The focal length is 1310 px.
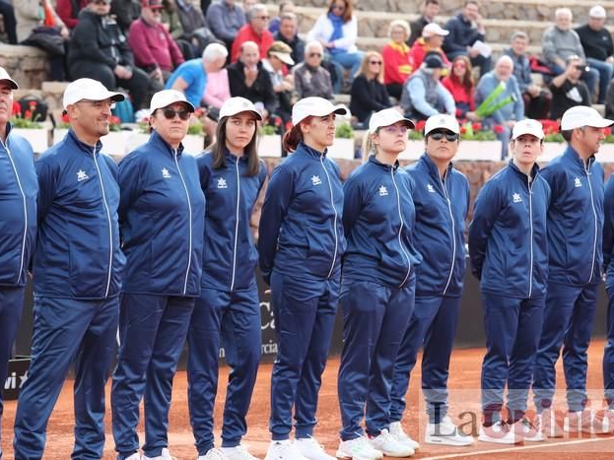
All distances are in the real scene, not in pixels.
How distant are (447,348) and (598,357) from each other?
5.18m

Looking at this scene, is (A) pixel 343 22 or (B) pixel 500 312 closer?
(B) pixel 500 312

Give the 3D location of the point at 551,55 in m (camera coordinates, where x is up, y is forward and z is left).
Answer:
(2.78, 20.90, -3.90)

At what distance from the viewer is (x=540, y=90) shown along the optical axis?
1981cm

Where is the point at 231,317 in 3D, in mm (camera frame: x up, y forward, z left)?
(-566, 8481, 490)

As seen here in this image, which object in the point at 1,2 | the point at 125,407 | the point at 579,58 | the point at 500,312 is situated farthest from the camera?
the point at 579,58

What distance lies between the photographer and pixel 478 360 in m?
14.2

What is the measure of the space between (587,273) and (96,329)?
13.7ft

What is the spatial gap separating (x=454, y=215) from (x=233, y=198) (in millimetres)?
1916

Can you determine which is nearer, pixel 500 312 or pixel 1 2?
pixel 500 312

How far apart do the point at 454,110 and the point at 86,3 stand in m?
5.08

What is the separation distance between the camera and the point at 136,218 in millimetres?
8087

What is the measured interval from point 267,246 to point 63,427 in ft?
8.24

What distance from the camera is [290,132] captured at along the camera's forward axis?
9.03 meters

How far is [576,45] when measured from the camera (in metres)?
21.1

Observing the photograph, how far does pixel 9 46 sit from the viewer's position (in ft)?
52.9

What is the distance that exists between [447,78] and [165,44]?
13.8ft

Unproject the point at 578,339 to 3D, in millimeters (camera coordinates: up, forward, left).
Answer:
(-864, 10349, -2139)

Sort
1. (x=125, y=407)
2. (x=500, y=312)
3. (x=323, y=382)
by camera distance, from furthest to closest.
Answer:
(x=323, y=382)
(x=500, y=312)
(x=125, y=407)

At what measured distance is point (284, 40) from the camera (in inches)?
709

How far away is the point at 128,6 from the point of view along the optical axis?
54.7ft

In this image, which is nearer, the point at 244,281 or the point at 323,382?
the point at 244,281

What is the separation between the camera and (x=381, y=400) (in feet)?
30.1
